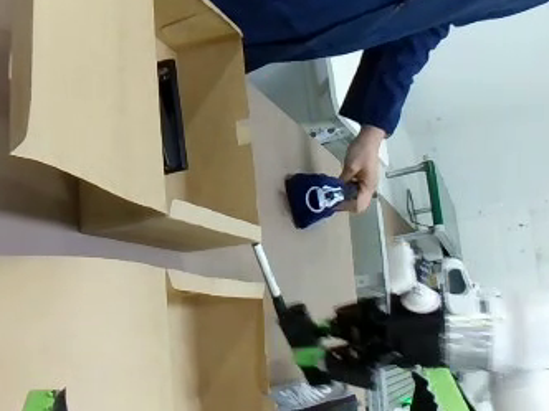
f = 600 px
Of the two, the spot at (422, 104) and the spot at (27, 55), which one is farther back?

spot at (422, 104)

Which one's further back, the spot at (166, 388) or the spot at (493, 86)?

spot at (493, 86)

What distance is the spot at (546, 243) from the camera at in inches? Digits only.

132.4

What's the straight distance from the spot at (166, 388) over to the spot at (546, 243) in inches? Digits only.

134.9

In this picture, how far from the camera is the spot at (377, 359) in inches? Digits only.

25.8

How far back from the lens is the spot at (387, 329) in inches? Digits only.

25.5

